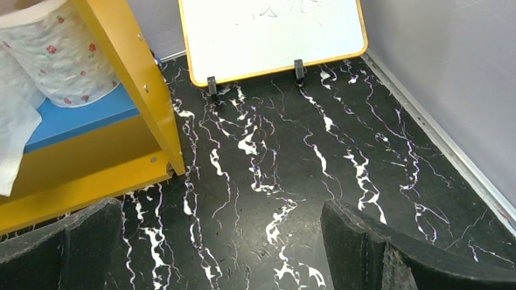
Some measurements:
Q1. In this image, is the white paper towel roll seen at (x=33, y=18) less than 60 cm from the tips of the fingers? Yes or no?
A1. Yes.

